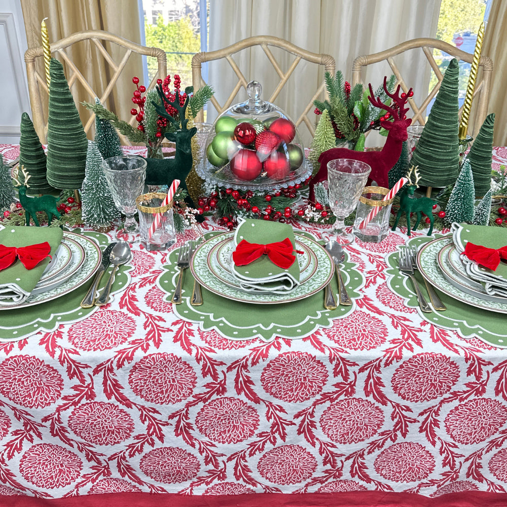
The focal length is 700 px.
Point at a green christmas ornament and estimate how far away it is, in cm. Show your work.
Location: (64, 134)
Edges: (56, 59), (69, 188)
Span in the image = sqrt((69 - 56)^2 + (188 - 59)^2) = 130 px
True span ≈ 28.8 cm
Distance from the camera = focal length * true span / span in the image = 700 * 28.8 / 130 = 155.1 cm
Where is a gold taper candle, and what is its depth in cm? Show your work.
Location: (471, 84)
Edges: (461, 138), (482, 23)
Span in the image = sqrt((482 - 461)^2 + (138 - 23)^2) = 117 px
True span ≈ 27.3 cm
Distance from the camera = focal length * true span / span in the image = 700 * 27.3 / 117 = 163.3 cm
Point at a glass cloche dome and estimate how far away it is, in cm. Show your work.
Location: (254, 147)
Edges: (205, 145), (303, 150)
Span in the image = sqrt((303 - 205)^2 + (150 - 145)^2) = 98 px
True span ≈ 22.6 cm
Distance from the camera = focal length * true span / span in the image = 700 * 22.6 / 98 = 161.4 cm
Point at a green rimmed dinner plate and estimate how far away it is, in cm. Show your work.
Location: (231, 289)
Edges: (190, 268), (332, 274)
Span in the image = sqrt((332 - 190)^2 + (274 - 268)^2) = 142 px
True span ≈ 27.6 cm
Distance from the camera = focal length * true span / span in the image = 700 * 27.6 / 142 = 136.1 cm
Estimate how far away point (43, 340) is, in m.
1.235
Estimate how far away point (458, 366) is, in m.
1.226
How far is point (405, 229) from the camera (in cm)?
157.9
